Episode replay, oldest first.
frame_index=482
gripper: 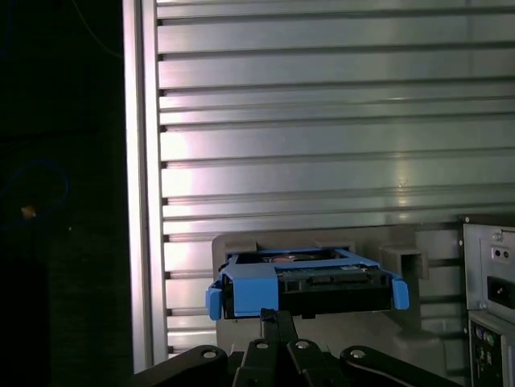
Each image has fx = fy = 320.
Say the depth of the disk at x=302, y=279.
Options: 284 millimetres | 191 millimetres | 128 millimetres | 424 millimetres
191 millimetres
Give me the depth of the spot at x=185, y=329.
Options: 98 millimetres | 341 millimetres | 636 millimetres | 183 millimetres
341 millimetres
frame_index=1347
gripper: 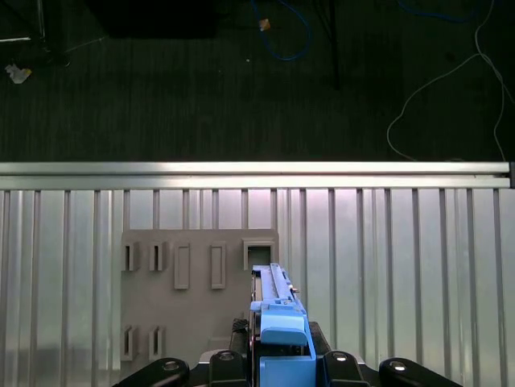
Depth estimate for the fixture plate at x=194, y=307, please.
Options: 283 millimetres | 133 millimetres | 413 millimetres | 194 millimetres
413 millimetres
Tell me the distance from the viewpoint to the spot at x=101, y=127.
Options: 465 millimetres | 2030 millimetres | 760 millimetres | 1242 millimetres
1242 millimetres
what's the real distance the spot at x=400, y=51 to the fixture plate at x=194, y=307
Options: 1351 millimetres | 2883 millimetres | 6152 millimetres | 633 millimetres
1351 millimetres
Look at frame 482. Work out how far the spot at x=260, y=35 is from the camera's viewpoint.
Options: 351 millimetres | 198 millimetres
351 millimetres
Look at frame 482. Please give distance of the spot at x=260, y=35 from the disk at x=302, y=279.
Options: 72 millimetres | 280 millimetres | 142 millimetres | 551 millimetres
280 millimetres
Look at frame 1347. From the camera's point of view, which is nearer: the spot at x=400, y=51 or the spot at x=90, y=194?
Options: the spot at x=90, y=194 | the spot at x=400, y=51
the spot at x=90, y=194
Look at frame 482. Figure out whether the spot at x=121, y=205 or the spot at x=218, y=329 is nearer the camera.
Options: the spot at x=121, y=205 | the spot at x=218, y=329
the spot at x=218, y=329
